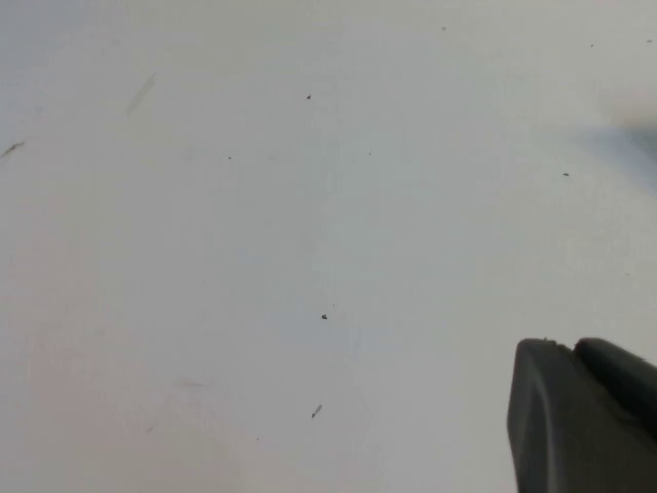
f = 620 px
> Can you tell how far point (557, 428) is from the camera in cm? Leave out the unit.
8.1
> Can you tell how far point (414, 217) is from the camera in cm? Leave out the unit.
28.5
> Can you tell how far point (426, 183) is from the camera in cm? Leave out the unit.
29.5
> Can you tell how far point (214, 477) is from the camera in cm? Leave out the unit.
23.1
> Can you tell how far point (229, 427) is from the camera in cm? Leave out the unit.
23.9
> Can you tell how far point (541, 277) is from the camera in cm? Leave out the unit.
26.0
